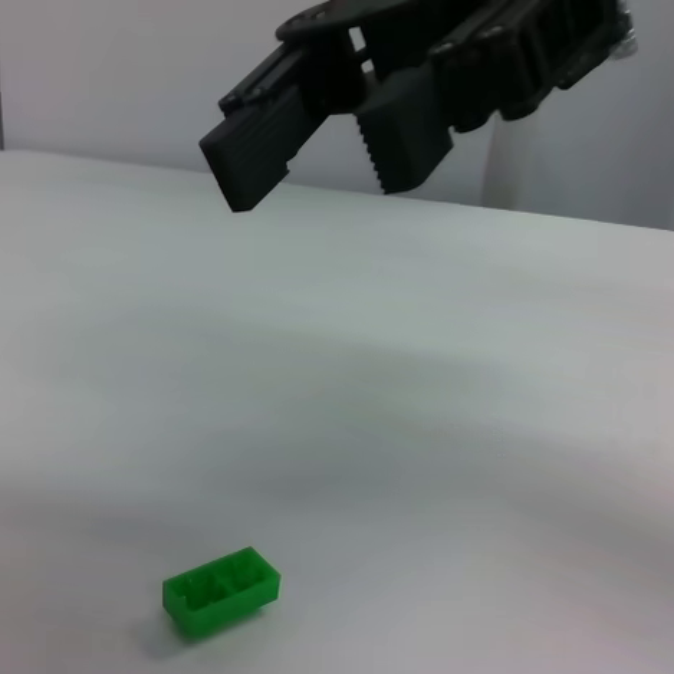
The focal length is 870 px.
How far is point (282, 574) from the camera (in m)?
0.277
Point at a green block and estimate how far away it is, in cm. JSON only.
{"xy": [223, 589], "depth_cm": 25.2}
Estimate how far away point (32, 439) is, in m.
0.339
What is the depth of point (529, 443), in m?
0.354
